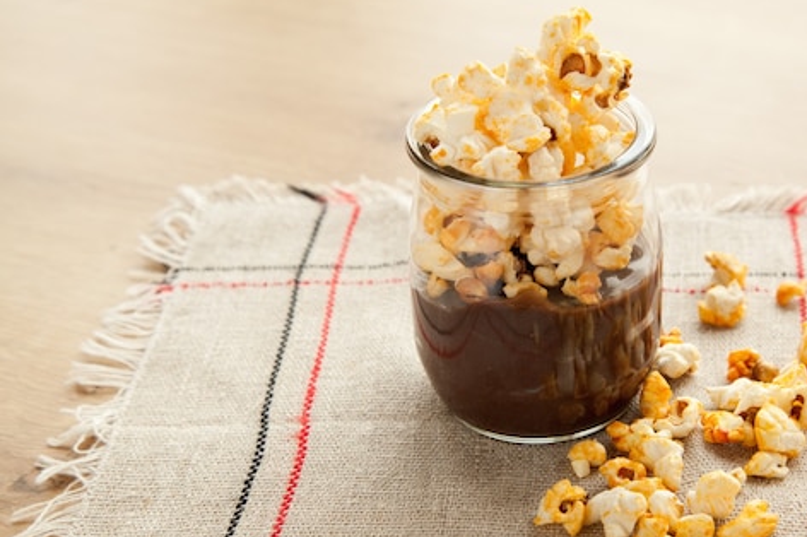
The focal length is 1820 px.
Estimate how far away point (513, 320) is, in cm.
52.7
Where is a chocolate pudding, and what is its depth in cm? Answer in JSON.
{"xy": [542, 353], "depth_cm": 53.4}
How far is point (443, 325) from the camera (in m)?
0.541
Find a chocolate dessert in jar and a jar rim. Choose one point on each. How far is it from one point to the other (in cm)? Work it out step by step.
Chocolate dessert in jar: at (537, 240), depth ≈ 51.4 cm
Jar rim: at (565, 182), depth ≈ 50.7 cm
Difference in the image plane ≈ 1.8 cm
Depth difference = 51.4 − 50.7 = 0.7 cm
Distance = √(difference in the image plane² + depth difference²) = √(1.8² + 0.7²) = 1.9 cm
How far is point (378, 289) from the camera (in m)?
0.638
